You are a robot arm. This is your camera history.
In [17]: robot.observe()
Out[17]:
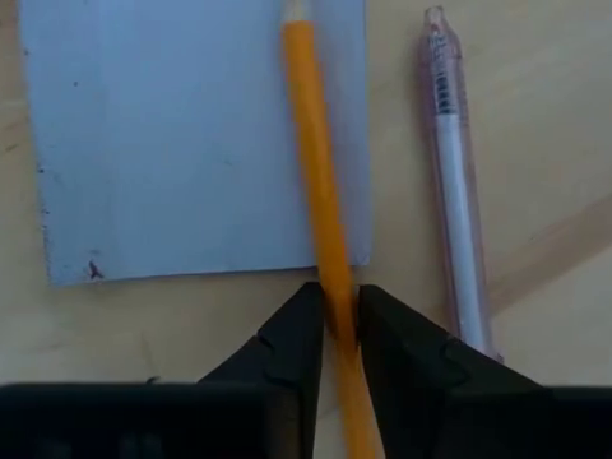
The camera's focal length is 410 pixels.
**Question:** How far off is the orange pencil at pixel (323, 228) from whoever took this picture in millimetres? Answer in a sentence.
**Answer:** The orange pencil at pixel (323, 228) sits 99 mm from the camera.

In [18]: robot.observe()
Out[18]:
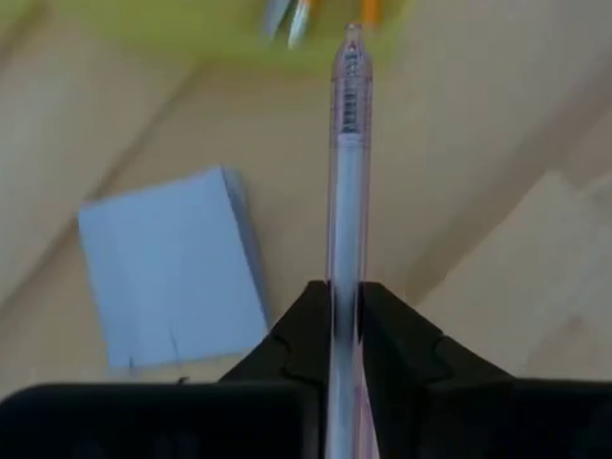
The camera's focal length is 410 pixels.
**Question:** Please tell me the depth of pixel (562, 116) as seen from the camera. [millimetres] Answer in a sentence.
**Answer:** The estimated depth of pixel (562, 116) from the camera is 166 mm.

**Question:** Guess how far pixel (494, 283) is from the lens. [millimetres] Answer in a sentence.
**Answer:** In camera coordinates, pixel (494, 283) has a depth of 166 mm.

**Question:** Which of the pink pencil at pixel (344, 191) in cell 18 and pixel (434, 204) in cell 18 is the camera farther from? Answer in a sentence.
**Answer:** Of the pink pencil at pixel (344, 191) in cell 18 and pixel (434, 204) in cell 18, the more distant from the viewpoint is pixel (434, 204) in cell 18.

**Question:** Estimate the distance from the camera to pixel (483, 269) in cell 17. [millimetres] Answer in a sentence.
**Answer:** The picture puts pixel (483, 269) in cell 17 at a depth of 109 mm.

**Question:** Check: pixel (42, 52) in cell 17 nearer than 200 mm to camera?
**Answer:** Yep.

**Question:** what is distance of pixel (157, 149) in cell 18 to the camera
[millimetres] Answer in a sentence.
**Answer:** Judging by eye, pixel (157, 149) in cell 18 is 180 mm from the camera.

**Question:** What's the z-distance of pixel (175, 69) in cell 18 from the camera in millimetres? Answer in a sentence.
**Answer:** Relative to the camera, pixel (175, 69) in cell 18 sits at a depth of 178 mm.

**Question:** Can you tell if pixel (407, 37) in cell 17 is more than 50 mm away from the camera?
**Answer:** Yep.

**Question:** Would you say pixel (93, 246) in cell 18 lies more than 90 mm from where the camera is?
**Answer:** Yep.

